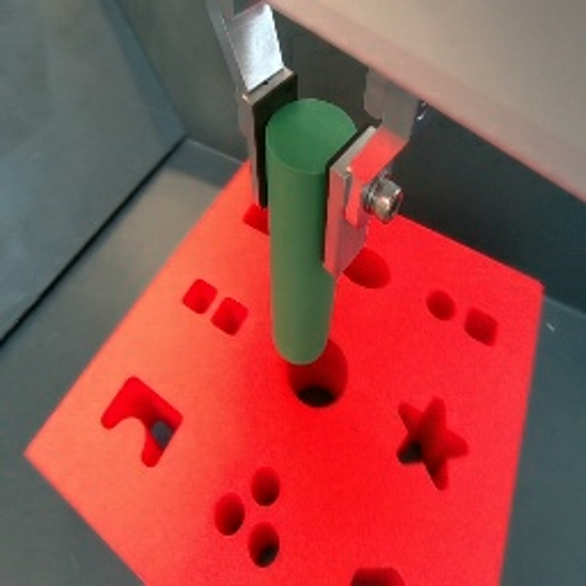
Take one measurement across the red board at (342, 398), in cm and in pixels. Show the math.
Real size ≈ 24.4 cm
Opposite edges: (95, 360), (523, 427)
Size in the image = √((523 - 95)² + (427 - 360)²) = 433 px
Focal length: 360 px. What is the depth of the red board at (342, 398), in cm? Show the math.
Distance from the camera = focal length · real size / size in the image = 360 · 24.4 / 433 = 20.3 cm
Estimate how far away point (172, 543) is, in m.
0.17
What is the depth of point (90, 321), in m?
0.29
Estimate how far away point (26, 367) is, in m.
0.27
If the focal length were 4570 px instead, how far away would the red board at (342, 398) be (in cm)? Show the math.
Distance from the camera = focal length · real size / size in the image = 4570 · 24.4 / 433 = 257.5 cm
